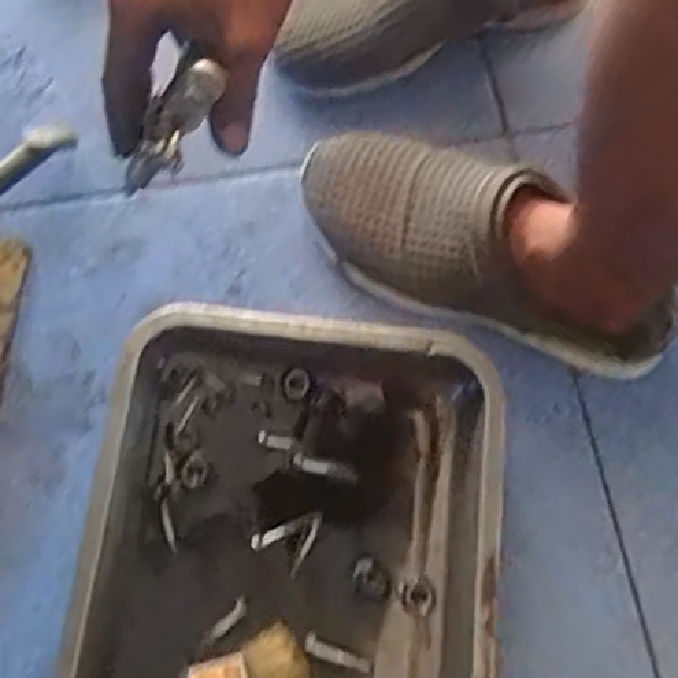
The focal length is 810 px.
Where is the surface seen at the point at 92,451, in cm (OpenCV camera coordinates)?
(-16.6, 7.3, 54.8)

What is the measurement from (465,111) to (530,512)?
29.5cm

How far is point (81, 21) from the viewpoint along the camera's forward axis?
62.3 centimetres

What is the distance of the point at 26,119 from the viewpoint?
1.968 feet

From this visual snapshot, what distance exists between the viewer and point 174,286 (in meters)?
0.57

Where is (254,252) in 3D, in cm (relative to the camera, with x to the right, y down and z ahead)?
(-6.2, -6.4, 58.4)

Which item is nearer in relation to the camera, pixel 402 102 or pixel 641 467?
pixel 641 467

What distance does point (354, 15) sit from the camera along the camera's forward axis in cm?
57.4

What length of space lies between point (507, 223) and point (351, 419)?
6.33 inches

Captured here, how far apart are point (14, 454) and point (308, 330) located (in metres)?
0.21

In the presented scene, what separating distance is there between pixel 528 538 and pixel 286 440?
0.17m

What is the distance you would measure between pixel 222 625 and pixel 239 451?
0.10 m

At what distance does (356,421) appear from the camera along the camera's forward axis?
0.54 m

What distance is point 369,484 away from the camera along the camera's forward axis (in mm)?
537

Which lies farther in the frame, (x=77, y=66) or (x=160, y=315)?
(x=77, y=66)

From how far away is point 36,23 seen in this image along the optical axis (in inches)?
24.59

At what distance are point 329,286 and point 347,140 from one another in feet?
0.34

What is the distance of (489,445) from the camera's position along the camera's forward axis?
51.0 centimetres

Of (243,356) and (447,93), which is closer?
(243,356)

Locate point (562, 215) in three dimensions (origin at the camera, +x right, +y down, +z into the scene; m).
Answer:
(0.132, -0.075, 0.488)

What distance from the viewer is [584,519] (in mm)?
558
